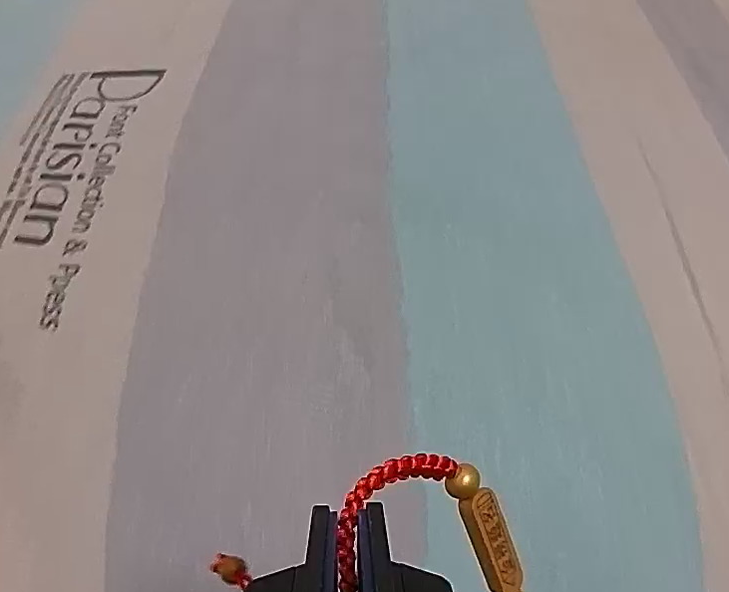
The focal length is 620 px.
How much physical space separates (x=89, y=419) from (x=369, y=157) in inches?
9.43

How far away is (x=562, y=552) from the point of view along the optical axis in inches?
10.07

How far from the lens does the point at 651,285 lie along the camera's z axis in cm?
35.5

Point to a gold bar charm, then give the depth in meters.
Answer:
(495, 549), 0.130 meters

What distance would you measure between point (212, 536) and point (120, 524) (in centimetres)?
4.4

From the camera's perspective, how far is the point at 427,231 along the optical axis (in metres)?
0.36

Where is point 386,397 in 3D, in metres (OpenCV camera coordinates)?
(0.011, 0.049, 0.296)

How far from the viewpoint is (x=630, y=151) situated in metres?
0.43

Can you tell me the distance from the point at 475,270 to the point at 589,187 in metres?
0.12

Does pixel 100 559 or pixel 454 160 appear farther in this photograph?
pixel 454 160

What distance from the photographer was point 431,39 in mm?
502

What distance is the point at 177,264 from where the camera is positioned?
337 mm

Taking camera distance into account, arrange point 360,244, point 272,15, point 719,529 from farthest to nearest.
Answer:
point 272,15, point 360,244, point 719,529

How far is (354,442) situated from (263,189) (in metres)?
0.17

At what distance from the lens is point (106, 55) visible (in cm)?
47.3

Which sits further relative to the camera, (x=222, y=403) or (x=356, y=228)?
(x=356, y=228)

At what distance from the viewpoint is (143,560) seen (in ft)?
0.79

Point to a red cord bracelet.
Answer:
(400, 471)

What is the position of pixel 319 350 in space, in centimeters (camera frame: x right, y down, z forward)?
(-2.3, 2.7, 30.9)
